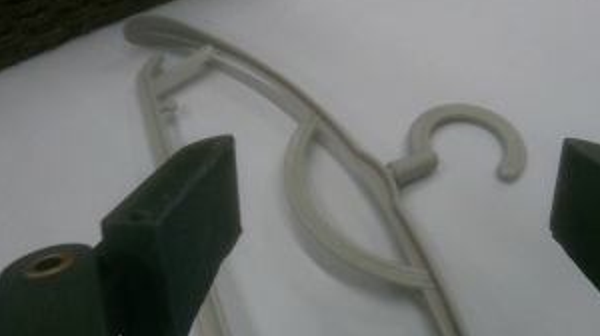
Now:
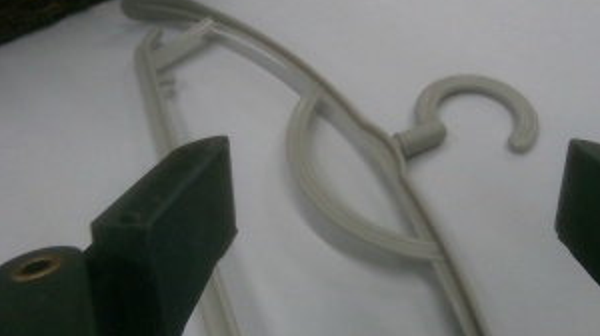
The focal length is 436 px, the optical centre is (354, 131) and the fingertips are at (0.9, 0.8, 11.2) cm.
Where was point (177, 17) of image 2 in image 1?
[177, 43]
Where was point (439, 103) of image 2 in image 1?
[431, 131]
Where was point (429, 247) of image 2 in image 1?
[420, 274]
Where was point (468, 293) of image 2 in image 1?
[457, 319]
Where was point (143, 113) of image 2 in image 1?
[144, 138]
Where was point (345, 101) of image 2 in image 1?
[340, 129]
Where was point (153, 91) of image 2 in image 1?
[154, 116]
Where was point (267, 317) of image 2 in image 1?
out of view
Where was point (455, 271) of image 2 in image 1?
[445, 298]
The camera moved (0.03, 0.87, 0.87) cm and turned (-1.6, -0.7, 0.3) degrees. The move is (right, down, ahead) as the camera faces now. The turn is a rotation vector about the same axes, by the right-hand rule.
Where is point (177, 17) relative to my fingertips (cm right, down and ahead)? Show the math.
Match in image 1: (177, 43)
Lens distortion: small
Without the rotation = (177, 43) rotated by (1.6, 0.7, -0.3) degrees = (182, 32)
Shift in y = 32 − 17 = 15 px
Pixels from centre = 32 − 131 = -99 px
Depth = (focal length × move down − pixels from centre × move ahead) / shift = (436 × 0.87 − (-99) × 0.87) / 15 = (379.32 − (-86.13)) / 15 = 465.45 / 15 = 31.0 cm
Right of the camera = (x − centre x) × depth / focal length = (177 − 354) × 31.0 / 436 = -12.6 cm
Down from the camera = (y − centre y) × depth / focal length = (17 − 131) × 31.0 / 436 = -8.1 cm
From the fingertips = (right, down, depth) − fingertips = (-12.6, -8.1, 31.0) − (0.9, 0.8, 11.2) = (-13.5, -8.9, 19.8) cm
Would the fingertips close on that exact spot? no
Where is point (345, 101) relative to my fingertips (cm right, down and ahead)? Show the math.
Match in image 1: (340, 129)
Lens distortion: small
Without the rotation = (340, 129) rotated by (1.6, 0.7, -0.3) degrees = (345, 117)
Shift in y = 117 − 101 = 16 px
Pixels from centre = 117 − 131 = -14 px
Depth = (focal length × move down − pixels from centre × move ahead) / shift = (436 × 0.87 − (-14) × 0.87) / 16 = (379.32 − (-12.18)) / 16 = 391.5 / 16 = 24.5 cm
Right of the camera = (x − centre x) × depth / focal length = (345 − 354) × 24.5 / 436 = -0.5 cm
Down from the camera = (y − centre y) × depth / focal length = (101 − 131) × 24.5 / 436 = -1.7 cm
From the fingertips = (right, down, depth) − fingertips = (-0.5, -1.7, 24.5) − (0.9, 0.8, 11.2) = (-1.4, -2.5, 13.3) cm
Would the fingertips close on that exact spot? no
